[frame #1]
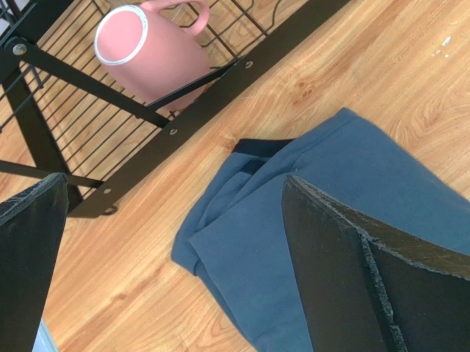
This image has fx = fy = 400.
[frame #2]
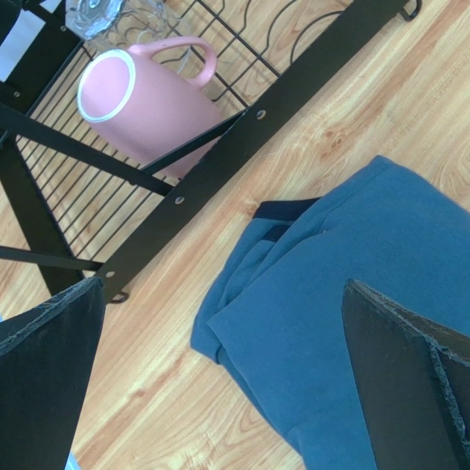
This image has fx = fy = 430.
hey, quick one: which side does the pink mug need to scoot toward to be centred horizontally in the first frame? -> Right.
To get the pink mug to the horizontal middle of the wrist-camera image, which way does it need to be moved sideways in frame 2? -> Right.
